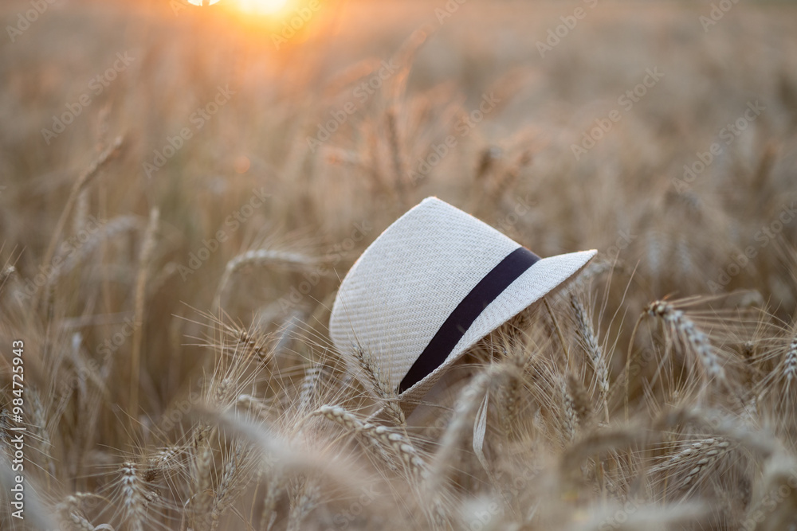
How long is the white fedora hat at 437,293, as best you can tell? I need it in mm.
276 millimetres, roughly.
Guess how far the white fedora hat at 437,293 is from the lens. I need it in mm.
The camera is 592 millimetres from the white fedora hat at 437,293.
